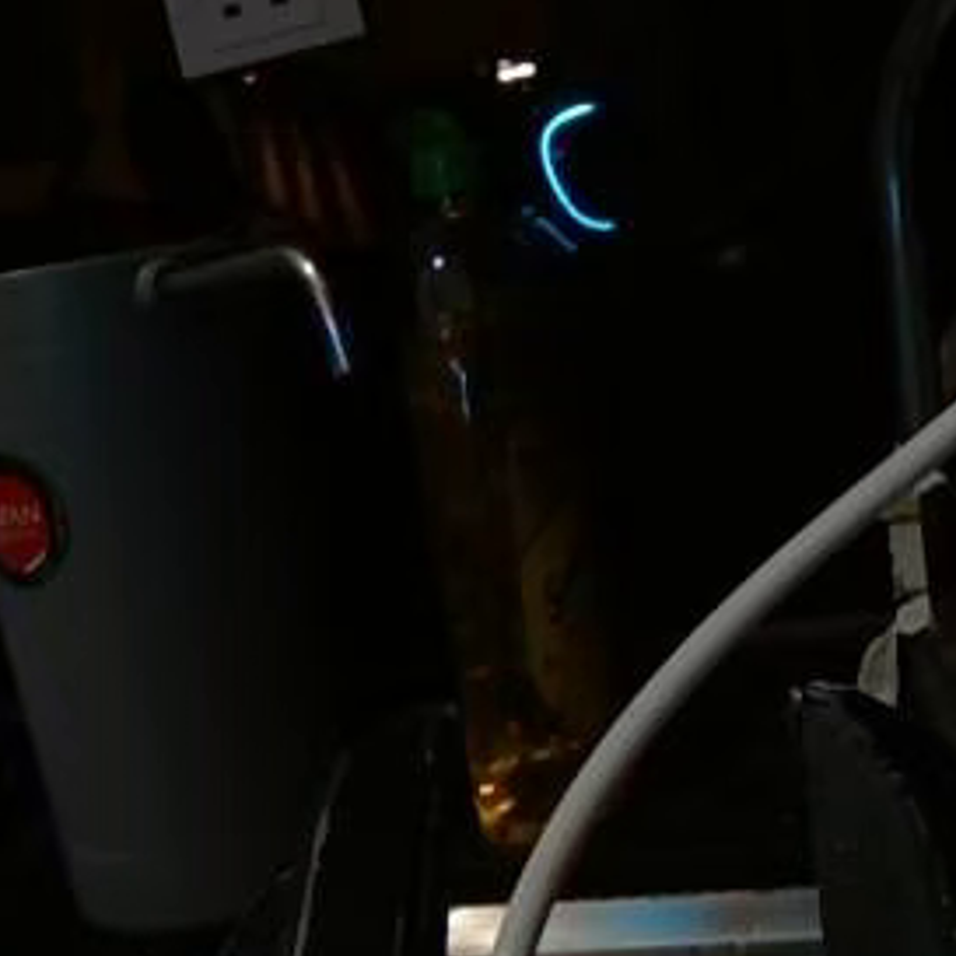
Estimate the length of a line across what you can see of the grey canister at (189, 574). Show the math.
Actual span ≈ 12.4 cm
Opposite edges: (0, 625), (332, 537)
Apparent span = sqrt((332 - 0)^2 + (625 - 537)^2) = 343 px
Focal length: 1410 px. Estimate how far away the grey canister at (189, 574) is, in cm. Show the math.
Distance = focal length * actual span / apparent span = 1410 * 12.4 / 343 = 51.0 cm
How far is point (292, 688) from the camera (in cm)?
52.4
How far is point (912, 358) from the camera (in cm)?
49.0
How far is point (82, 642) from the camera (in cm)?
49.9
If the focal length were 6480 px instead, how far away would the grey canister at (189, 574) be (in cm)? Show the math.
Distance = focal length * actual span / apparent span = 6480 * 12.4 / 343 = 234.3 cm
